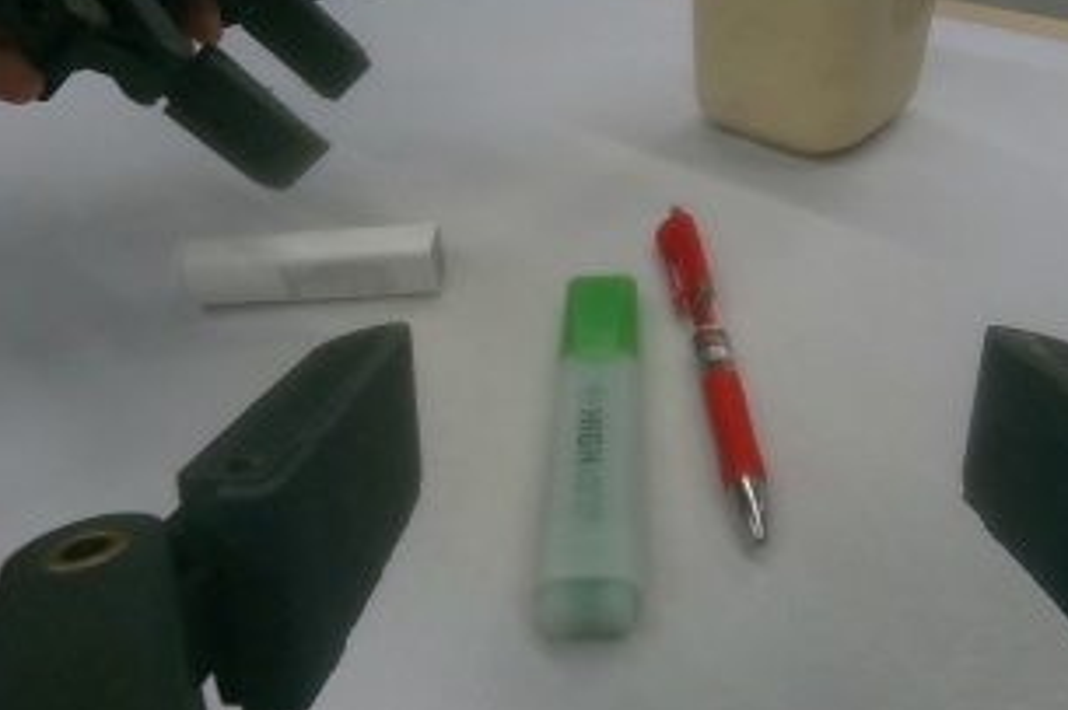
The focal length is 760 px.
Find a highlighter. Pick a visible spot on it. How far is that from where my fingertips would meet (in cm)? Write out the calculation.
Where the fingertips would meet: at (682, 359), depth ≈ 11.2 cm
Highlighter: at (590, 575), depth ≈ 16.7 cm
Ahead = object depth − fingertip depth = 16.7 − 11.2 = 5.5 cm
Right of the fingertips ≈ -1.6 cm
Down from the fingertips ≈ 5.1 cm
Distance = √(ahead² + right² + down²) = √(5.5² + (-1.6)² + 5.1²) = 7.7 cm
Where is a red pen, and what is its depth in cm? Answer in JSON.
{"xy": [691, 295], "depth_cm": 25.2}
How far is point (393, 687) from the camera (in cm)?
16.6
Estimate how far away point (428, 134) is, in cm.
37.2
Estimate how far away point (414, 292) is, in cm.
27.2
